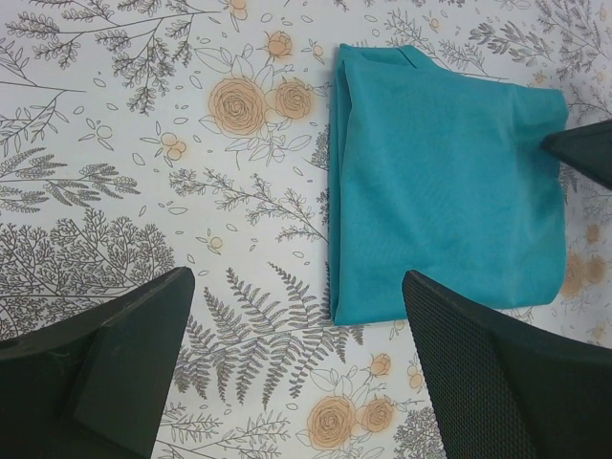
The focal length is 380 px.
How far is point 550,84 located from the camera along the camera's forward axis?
0.368 meters

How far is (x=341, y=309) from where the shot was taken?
0.863 ft

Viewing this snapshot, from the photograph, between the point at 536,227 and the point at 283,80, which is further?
the point at 536,227

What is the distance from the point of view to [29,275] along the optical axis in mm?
208

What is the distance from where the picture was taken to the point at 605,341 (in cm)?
40.1

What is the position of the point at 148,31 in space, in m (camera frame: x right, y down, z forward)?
(-0.093, -0.126, 0.231)

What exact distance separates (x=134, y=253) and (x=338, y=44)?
0.686 ft

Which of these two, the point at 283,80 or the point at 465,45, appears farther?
the point at 465,45

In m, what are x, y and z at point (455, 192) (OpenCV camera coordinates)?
(0.119, -0.031, 0.283)

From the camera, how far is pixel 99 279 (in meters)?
0.222

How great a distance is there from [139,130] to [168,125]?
0.059 feet

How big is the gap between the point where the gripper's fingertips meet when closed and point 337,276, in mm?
127

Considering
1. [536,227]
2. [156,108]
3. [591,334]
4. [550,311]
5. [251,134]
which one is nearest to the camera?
[156,108]

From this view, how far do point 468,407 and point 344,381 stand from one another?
0.666 ft

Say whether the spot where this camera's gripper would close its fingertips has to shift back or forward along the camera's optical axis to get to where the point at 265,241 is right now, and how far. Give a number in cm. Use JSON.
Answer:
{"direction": "forward", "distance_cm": 11.0}

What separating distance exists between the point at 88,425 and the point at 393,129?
245 millimetres

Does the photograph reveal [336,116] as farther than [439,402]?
Yes

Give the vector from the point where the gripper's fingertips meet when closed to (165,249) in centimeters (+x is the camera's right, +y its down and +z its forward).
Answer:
(-8.2, -0.8, 8.6)

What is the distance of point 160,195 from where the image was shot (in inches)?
9.22

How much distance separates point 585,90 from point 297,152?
33.7 centimetres

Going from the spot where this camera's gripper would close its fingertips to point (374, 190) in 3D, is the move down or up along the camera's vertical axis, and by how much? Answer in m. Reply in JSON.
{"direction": "up", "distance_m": 0.047}

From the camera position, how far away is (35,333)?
0.273 feet

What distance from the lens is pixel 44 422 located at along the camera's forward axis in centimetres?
6.5

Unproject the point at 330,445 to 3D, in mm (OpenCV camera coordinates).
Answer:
(24, 158, 278)

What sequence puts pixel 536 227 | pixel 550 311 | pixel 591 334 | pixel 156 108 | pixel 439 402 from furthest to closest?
pixel 591 334 > pixel 550 311 > pixel 536 227 > pixel 156 108 > pixel 439 402

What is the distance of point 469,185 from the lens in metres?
0.289

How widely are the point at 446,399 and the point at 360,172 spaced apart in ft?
0.580
